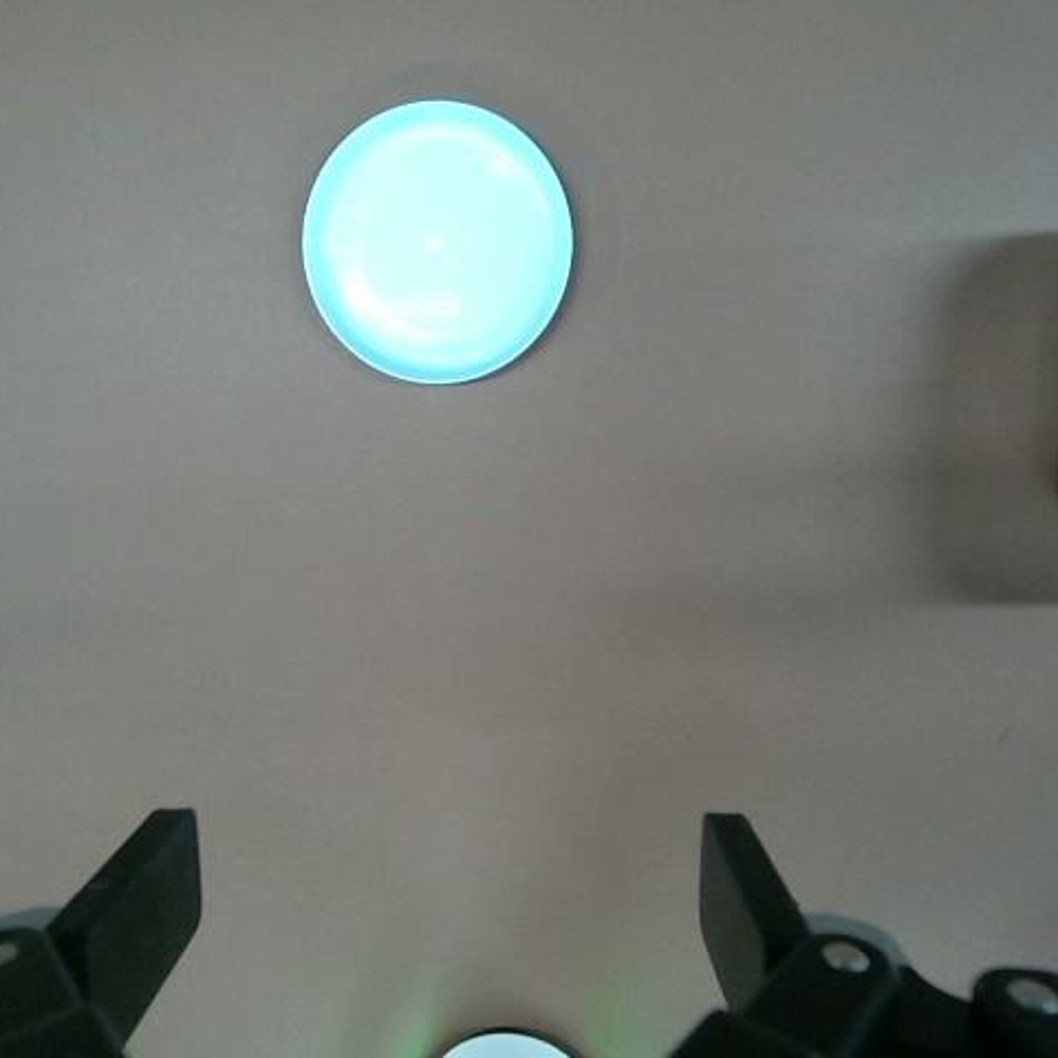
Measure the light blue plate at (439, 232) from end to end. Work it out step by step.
Physical size ~ 18.5 cm
Edge pixels: (437, 102), (437, 382)
Apparent size = 382 - 102 = 280 px
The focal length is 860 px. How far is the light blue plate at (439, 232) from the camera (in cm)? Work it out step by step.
Depth = focal length * physical size / apparent size = 860 * 18.5 / 280 = 56.8 cm
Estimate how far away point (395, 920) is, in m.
0.703
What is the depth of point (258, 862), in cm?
70.2
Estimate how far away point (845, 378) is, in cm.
59.6
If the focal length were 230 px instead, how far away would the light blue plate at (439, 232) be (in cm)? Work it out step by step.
Depth = focal length * physical size / apparent size = 230 * 18.5 / 280 = 15.2 cm
